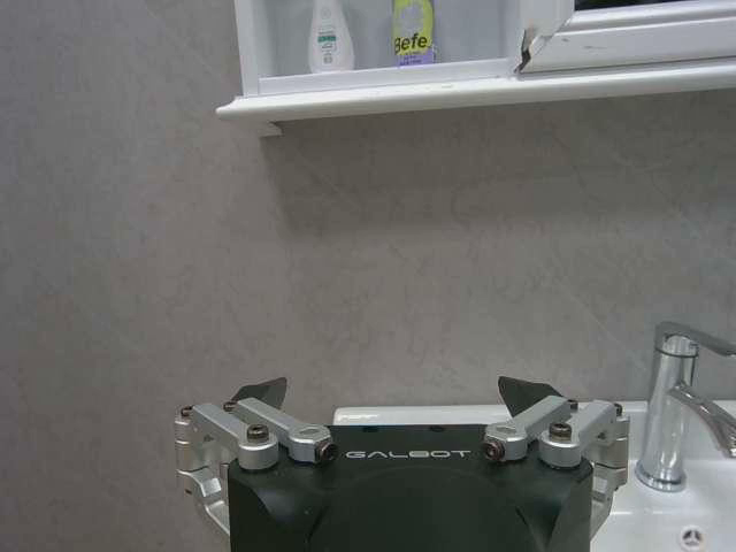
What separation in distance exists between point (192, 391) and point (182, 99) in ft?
0.869

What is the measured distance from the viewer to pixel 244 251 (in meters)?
0.403

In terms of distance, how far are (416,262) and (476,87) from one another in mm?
155

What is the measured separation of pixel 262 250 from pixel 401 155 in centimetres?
14.6

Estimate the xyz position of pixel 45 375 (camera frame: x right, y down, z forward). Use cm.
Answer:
(-31.6, 9.1, 43.8)

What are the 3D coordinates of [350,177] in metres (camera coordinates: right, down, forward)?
(-0.016, -0.089, 0.384)

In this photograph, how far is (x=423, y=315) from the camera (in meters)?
0.400

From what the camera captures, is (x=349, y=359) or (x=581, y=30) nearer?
(x=581, y=30)

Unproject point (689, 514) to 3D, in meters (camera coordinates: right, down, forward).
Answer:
(0.239, 0.173, 0.334)

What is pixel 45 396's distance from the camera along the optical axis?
0.442 m

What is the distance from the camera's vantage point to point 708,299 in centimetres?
37.8

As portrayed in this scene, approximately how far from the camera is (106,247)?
412 millimetres

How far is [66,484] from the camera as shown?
458 mm

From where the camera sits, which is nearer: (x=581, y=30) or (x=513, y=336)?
(x=581, y=30)

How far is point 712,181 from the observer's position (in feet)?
1.194

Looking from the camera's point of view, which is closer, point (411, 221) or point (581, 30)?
point (581, 30)

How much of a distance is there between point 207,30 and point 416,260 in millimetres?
259

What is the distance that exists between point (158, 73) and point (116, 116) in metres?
0.054

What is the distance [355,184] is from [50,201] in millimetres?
281

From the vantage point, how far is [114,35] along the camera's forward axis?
14.95 inches

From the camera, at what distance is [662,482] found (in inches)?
13.79
